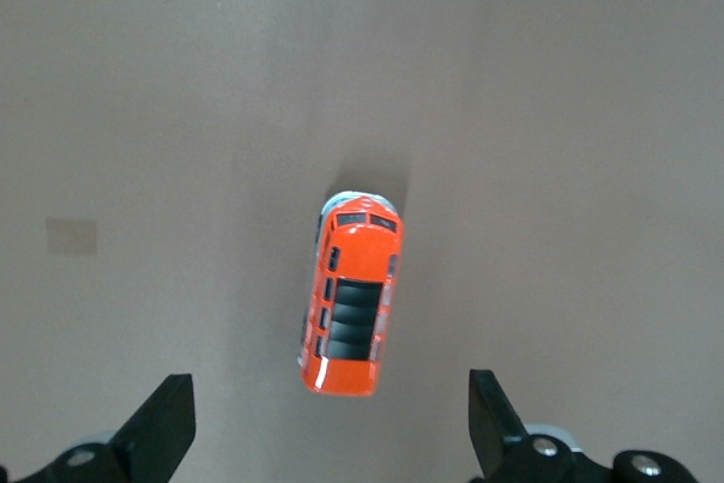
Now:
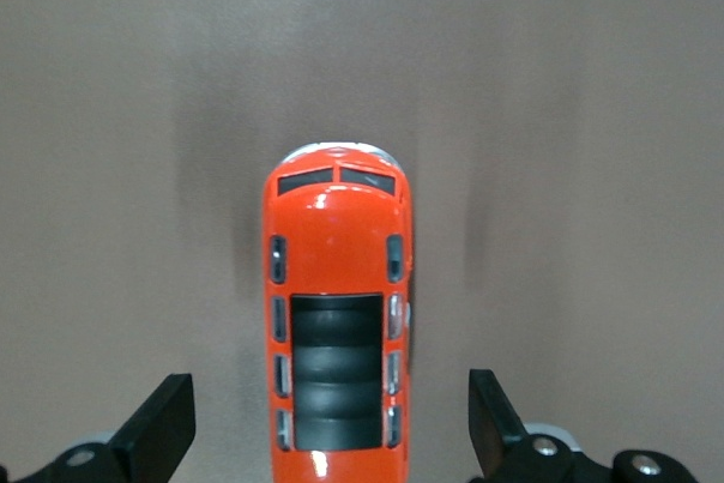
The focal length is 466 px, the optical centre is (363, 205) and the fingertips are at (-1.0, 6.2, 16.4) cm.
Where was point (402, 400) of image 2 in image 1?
[382, 338]
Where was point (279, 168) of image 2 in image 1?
[336, 208]
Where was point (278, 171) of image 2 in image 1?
[335, 210]
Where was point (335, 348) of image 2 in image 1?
[354, 307]
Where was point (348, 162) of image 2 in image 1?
[373, 211]
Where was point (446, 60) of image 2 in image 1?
[431, 152]
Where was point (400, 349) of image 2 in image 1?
[387, 311]
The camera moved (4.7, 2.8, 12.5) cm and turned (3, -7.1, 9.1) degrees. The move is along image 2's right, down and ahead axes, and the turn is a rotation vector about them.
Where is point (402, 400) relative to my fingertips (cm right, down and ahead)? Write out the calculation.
In image 1: (382, 338)
Lens distortion: small
Without the rotation = (382, 338) rotated by (-3, 7.1, -9.1) degrees = (465, 358)
Parallax in x = 465 - 402 = 63 px
Pixels from centre = 465 - 363 = 102 px
Depth = (focal length * move right - pixels from centre * move ahead) / parallax = (466 * 4.7 - 102 * 12.5) / 63 = (2190.2 - 1275) / 63 = 915.2 / 63 = 14.5 cm
Right of the camera = (x - centre x) * depth / focal length = (402 - 363) * 14.5 / 466 = 1.2 cm
Down from the camera = (y - centre y) * depth / focal length = (400 - 205) * 14.5 / 466 = 6.1 cm
Offset = (right, down, depth) - fingertips = (1.2, 6.1, 14.5) - (-1.0, 6.2, 16.4) = (2.2, -0.1, -1.9) cm
Would closing now pinch that exact spot? maybe
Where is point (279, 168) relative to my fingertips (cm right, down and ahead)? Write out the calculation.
In image 1: (336, 208)
Lens distortion: small
Without the rotation = (336, 208) rotated by (-3, 7.1, -9.1) degrees = (396, 232)
Parallax in x = 396 - 279 = 117 px
Pixels from centre = 396 - 363 = 33 px
Depth = (focal length * move right - pixels from centre * move ahead) / parallax = (466 * 4.7 - 33 * 12.5) / 117 = (2190.2 - 412.5) / 117 = 1777.7 / 117 = 15.2 cm
Right of the camera = (x - centre x) * depth / focal length = (279 - 363) * 15.2 / 466 = -2.7 cm
Down from the camera = (y - centre y) * depth / focal length = (168 - 205) * 15.2 / 466 = -1.2 cm
Offset = (right, down, depth) - fingertips = (-2.7, -1.2, 15.2) - (-1.0, 6.2, 16.4) = (-1.7, -7.4, -1.2) cm
Would closing now pinch that exact spot? no
